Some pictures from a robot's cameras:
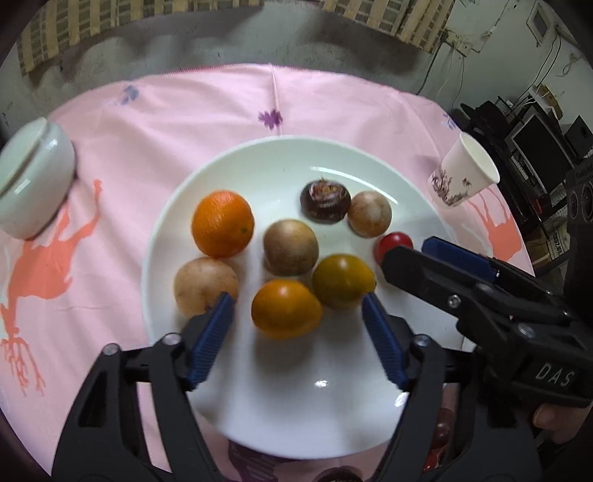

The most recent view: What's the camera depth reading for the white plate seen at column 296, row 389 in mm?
about 131 mm
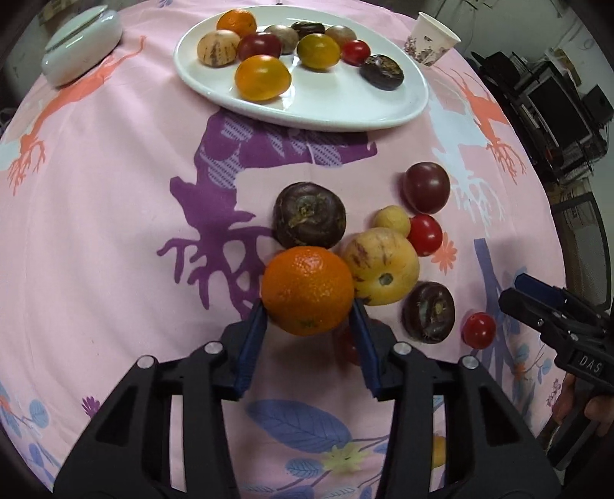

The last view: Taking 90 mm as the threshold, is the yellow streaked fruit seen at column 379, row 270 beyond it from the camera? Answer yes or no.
yes
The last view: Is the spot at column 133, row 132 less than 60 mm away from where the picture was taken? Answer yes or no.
no
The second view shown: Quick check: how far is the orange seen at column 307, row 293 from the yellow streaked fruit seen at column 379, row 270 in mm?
about 43 mm
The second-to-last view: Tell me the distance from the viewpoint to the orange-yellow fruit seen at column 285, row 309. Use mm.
about 115 mm
